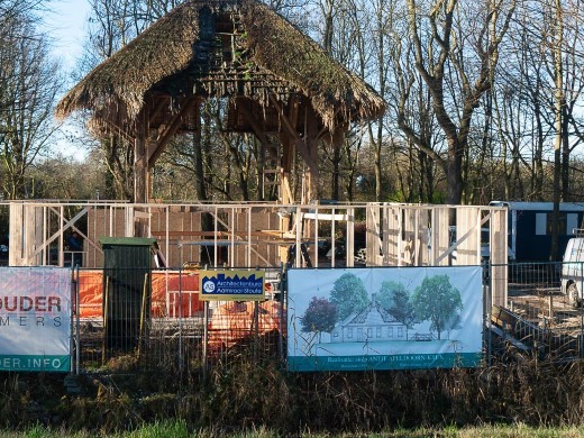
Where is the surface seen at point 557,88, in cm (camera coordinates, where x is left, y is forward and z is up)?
(-967, 3355, 481)

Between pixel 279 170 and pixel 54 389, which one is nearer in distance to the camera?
pixel 54 389

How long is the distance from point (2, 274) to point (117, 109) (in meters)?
8.21

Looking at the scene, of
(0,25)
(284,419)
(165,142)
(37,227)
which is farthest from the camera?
(0,25)

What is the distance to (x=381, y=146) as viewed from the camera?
44.6 meters

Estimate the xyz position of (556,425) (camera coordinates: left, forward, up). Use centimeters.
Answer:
(-325, 1146, -255)

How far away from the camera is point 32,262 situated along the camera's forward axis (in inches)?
666

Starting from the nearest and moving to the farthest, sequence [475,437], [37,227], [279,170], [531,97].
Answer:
[475,437] → [37,227] → [279,170] → [531,97]

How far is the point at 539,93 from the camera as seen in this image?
4397 centimetres

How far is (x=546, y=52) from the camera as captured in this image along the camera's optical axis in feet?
104

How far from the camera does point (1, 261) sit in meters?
25.5

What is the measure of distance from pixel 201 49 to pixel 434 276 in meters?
9.48

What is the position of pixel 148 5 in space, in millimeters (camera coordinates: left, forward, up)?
(6656, 40799, 9938)

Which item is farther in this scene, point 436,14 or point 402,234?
point 436,14

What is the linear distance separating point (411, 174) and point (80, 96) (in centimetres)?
2833

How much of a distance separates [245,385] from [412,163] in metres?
35.7

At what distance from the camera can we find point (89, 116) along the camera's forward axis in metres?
20.8

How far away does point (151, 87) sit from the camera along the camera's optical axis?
1882 cm

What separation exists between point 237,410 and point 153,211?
9.08 m

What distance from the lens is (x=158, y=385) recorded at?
1235cm

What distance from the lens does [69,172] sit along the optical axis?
199 feet

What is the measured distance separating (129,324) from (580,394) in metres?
6.47

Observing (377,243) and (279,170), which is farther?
(279,170)
